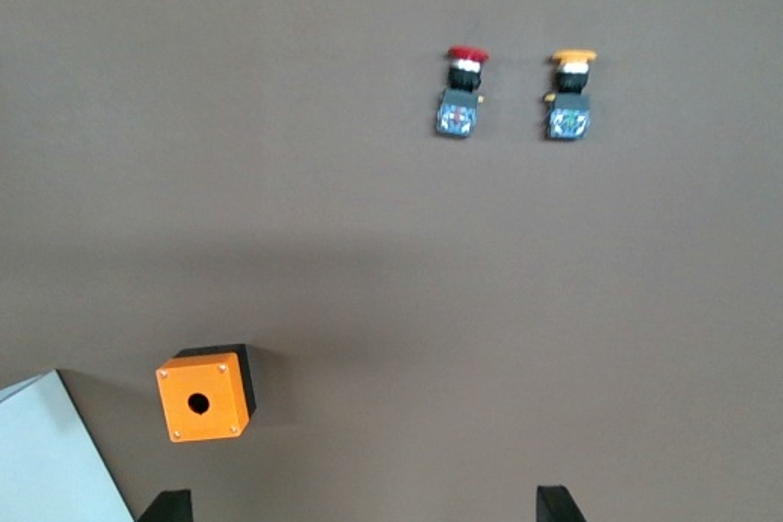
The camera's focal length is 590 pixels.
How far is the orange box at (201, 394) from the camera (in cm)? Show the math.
Physical size ~ 8.7 cm
Opposite edges: (161, 401), (251, 387)
Size in the image = sqrt((251 - 161)**2 + (401 - 387)**2) = 91 px
Distance from the camera = focal length * physical size / size in the image = 590 * 8.7 / 91 = 56.4 cm
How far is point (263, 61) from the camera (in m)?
0.559
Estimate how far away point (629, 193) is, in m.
0.577
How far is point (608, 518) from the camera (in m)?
0.655
